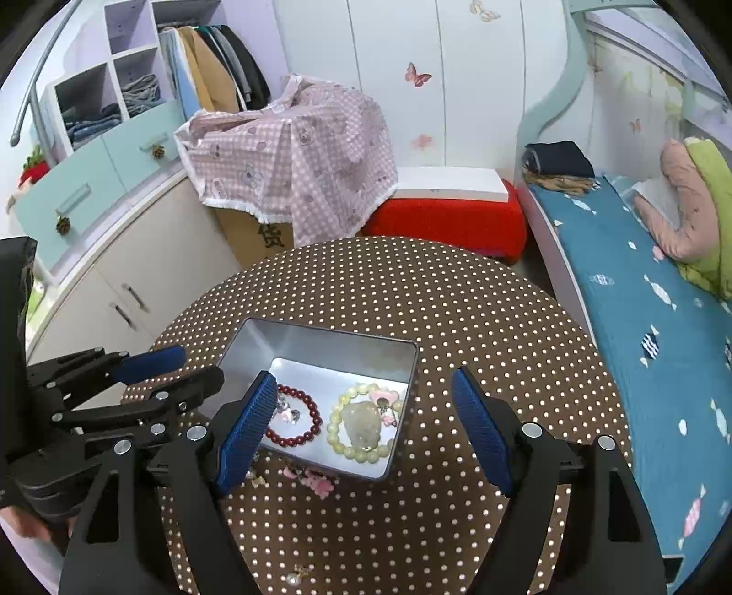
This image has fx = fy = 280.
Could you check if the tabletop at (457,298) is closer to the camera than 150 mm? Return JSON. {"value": false}
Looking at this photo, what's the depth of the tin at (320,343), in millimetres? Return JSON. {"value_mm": 227}
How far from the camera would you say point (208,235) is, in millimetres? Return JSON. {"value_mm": 958}
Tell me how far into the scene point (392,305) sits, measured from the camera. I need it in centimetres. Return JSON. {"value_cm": 30.6}
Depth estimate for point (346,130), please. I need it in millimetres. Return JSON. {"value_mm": 925}
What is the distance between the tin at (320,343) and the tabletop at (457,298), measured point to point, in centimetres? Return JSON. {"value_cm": 16.1}
